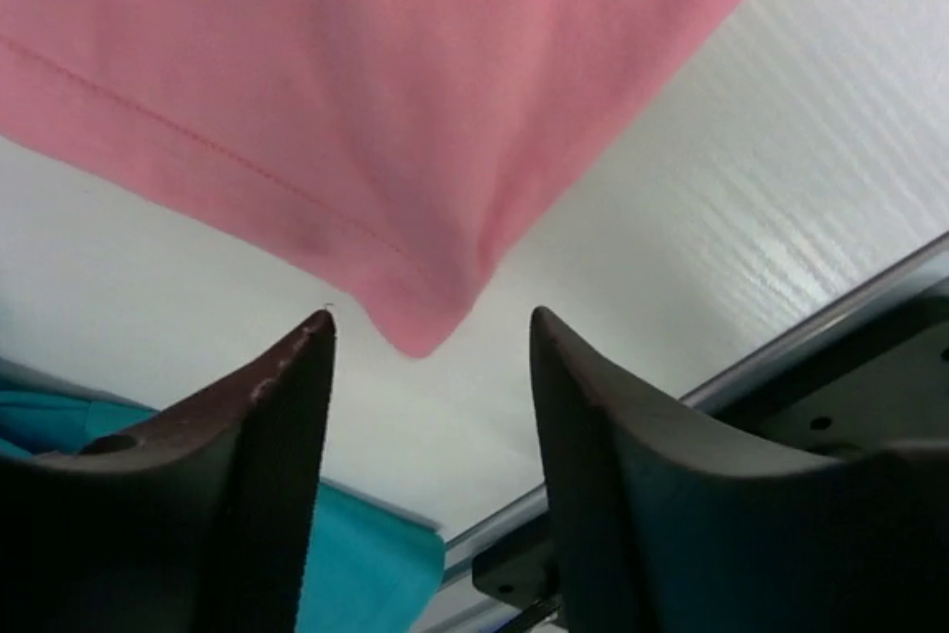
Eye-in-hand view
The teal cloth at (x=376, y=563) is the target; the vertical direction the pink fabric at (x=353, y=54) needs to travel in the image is down.
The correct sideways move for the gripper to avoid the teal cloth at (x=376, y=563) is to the right.
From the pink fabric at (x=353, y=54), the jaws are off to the right as seen in the photo.
